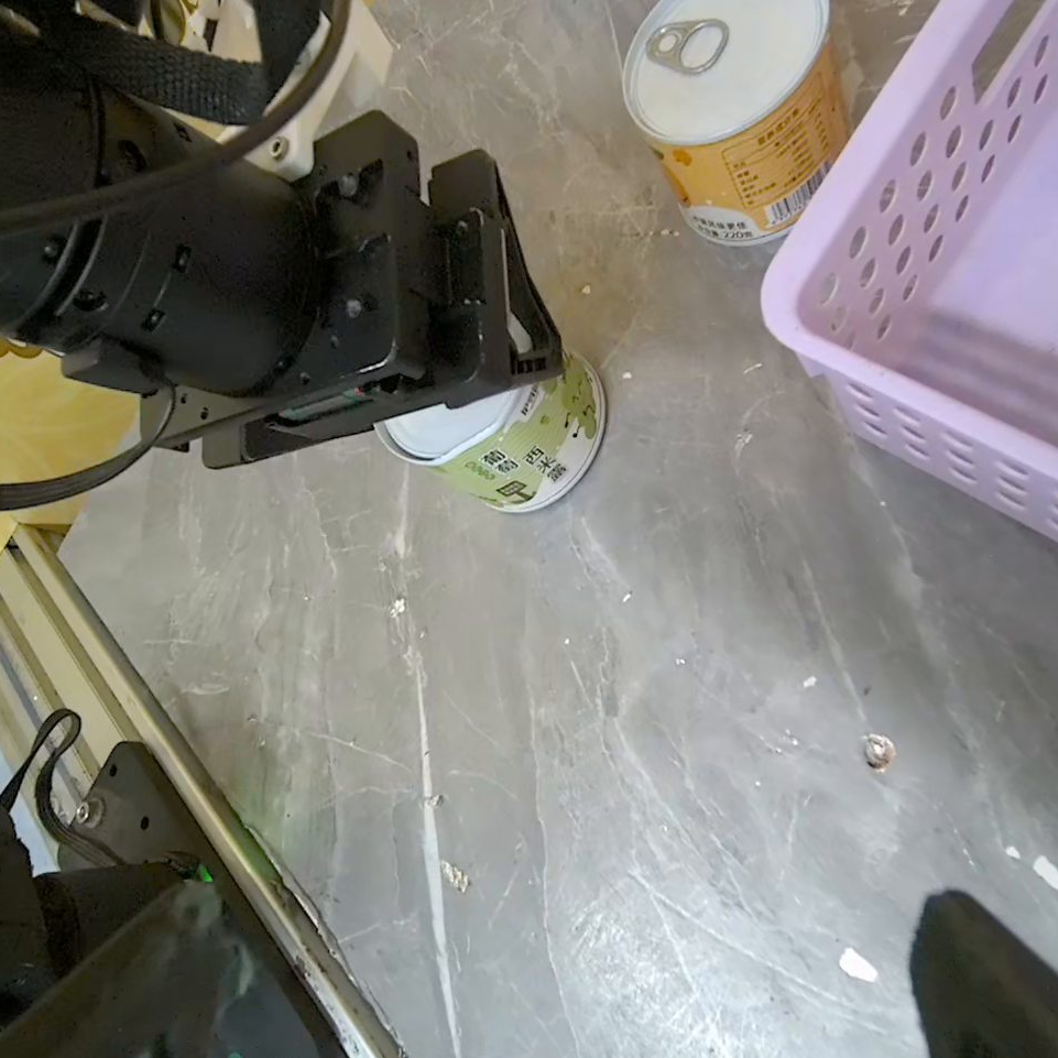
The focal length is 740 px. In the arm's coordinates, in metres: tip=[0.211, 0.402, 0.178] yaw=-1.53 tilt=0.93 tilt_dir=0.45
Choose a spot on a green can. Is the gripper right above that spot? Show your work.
Green can: pixel (512, 449)
Where the gripper would land: (807, 860)
Gap right in the image: about -0.084 m
Gap up in the image: about 0.132 m
Image right, in the arm's axes = (cos(yaw), sin(yaw)) = (cos(-1.53), sin(-1.53)) = (0.041, -0.999)
Image up, in the arm's axes = (-sin(yaw), cos(yaw)) = (0.999, 0.041)
Move = gap right * image right + gap up * image up = -0.084 * (0.041, -0.999) + 0.132 * (0.999, 0.041) = (0.128, 0.089) m
Goal = tip + move = (0.211, 0.402) + (0.128, 0.089) = (0.339, 0.491) m
Distance to move = sqrt(0.128^2 + 0.089^2) = 0.156 m
Lined up (within 0.02 m)? 0.156 >= 0.02, so no
